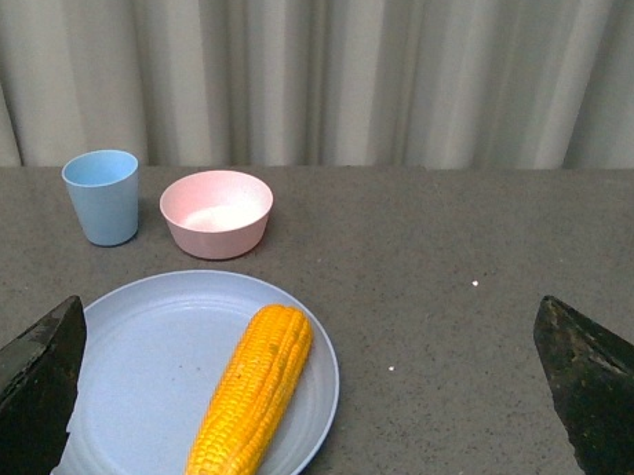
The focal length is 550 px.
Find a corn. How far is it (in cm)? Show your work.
Pixel: (261, 376)
Edges: (215, 389), (280, 420)
Span in the image = sqrt((280 - 215)**2 + (420 - 389)**2) = 72 px
True span ~ 4.8 cm
Depth = focal length * true span / span in the image = 550 * 4.8 / 72 = 36.7 cm
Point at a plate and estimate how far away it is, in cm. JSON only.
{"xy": [166, 331], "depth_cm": 46.7}
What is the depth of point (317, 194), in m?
0.676
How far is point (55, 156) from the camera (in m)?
0.740
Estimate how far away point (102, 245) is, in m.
0.583
